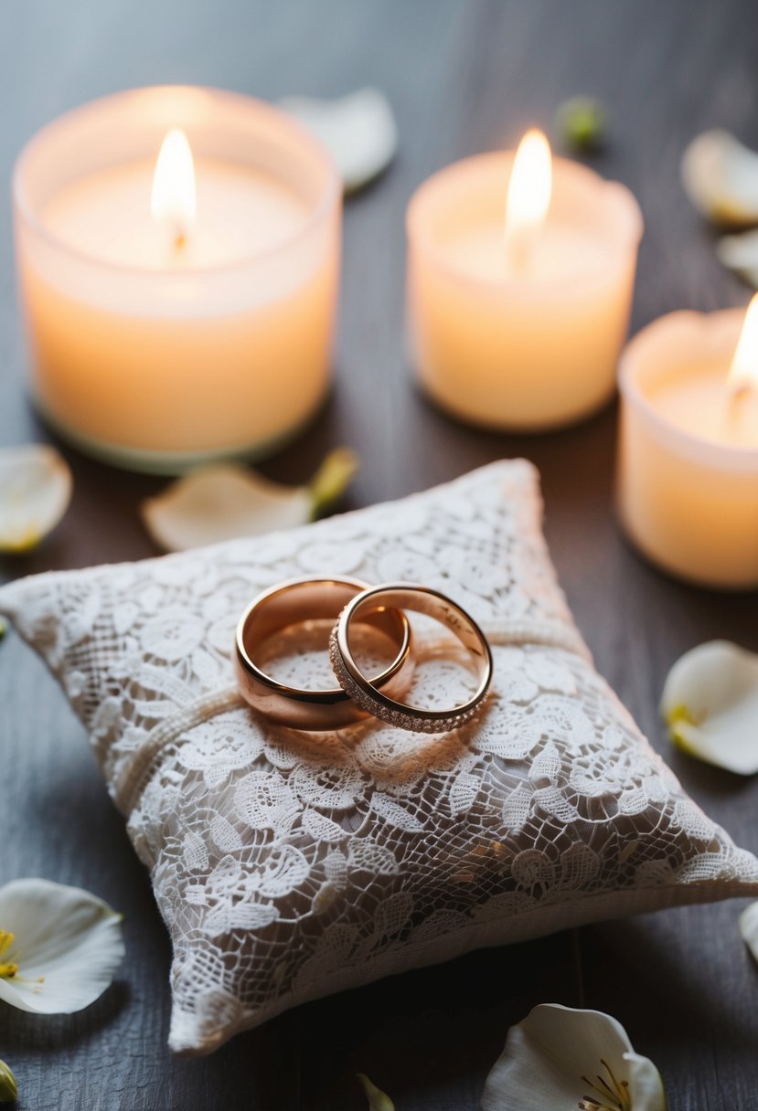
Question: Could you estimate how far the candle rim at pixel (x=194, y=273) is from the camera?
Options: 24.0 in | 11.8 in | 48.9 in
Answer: 11.8 in

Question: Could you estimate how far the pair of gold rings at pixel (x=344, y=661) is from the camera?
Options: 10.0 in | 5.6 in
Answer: 10.0 in

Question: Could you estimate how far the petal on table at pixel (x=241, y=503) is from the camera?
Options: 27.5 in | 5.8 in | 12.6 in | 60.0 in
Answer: 12.6 in

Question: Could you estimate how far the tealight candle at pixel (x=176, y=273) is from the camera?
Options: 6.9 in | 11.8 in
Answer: 11.8 in

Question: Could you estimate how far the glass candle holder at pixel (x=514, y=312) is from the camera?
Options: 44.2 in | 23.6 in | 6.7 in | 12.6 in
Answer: 12.6 in

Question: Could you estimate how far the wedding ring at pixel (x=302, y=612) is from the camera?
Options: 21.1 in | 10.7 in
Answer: 10.7 in

